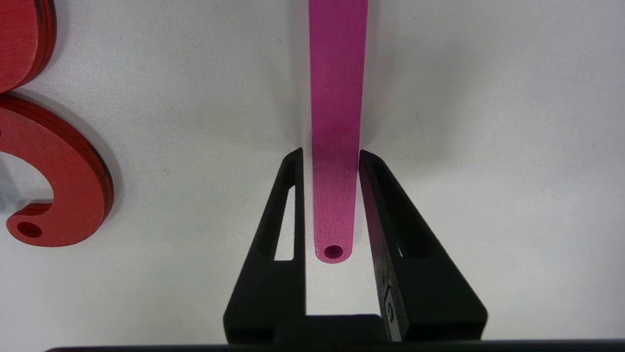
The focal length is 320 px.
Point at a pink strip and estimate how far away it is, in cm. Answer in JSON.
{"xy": [337, 17], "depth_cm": 9.2}
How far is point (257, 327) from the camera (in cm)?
6.4
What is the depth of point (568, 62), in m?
0.110
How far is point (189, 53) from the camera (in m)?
0.107
